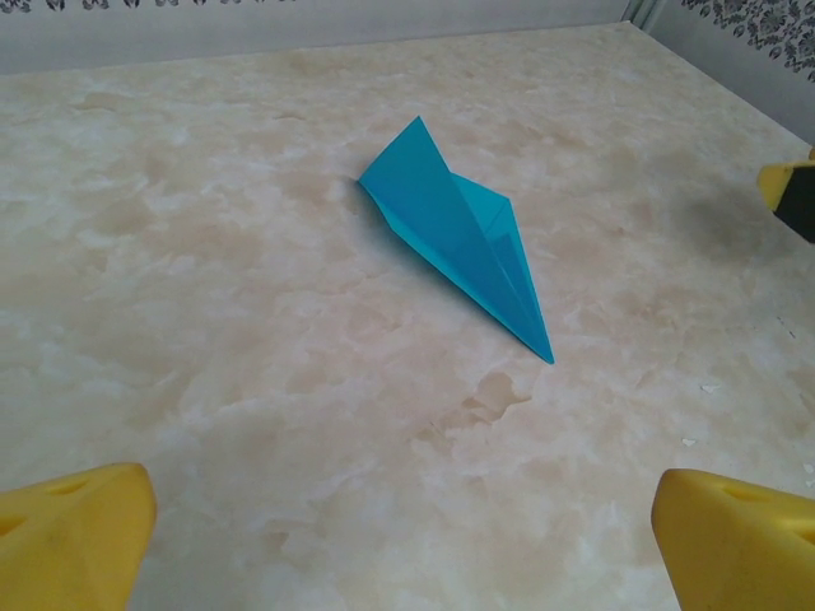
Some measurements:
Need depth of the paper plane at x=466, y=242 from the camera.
Roughly 34.7 cm.
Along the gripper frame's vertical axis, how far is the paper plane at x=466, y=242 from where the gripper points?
Down 3.9 cm.
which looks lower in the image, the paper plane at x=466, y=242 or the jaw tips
The jaw tips.
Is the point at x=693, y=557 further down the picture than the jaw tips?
Yes.
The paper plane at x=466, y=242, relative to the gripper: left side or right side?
Right.
